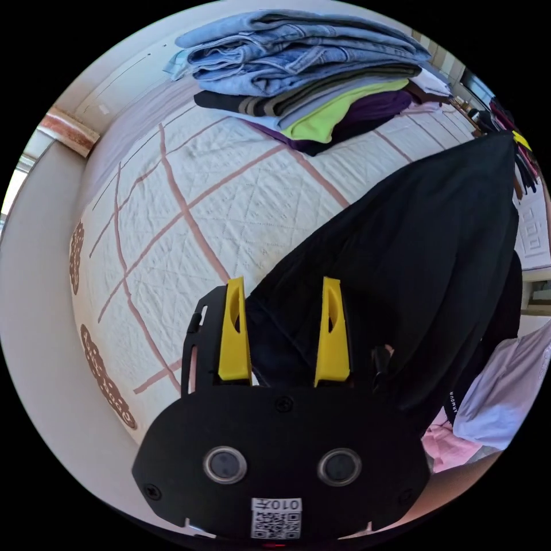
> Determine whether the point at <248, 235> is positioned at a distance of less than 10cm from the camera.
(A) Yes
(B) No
(B)
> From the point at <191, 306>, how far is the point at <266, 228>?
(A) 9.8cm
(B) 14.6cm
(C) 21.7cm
(B)
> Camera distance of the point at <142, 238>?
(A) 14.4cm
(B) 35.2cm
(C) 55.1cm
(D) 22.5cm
(D)
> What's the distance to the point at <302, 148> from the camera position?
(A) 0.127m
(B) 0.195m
(B)
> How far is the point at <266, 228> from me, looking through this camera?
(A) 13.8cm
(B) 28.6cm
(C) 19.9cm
(C)
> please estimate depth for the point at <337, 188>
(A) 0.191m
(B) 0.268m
(A)
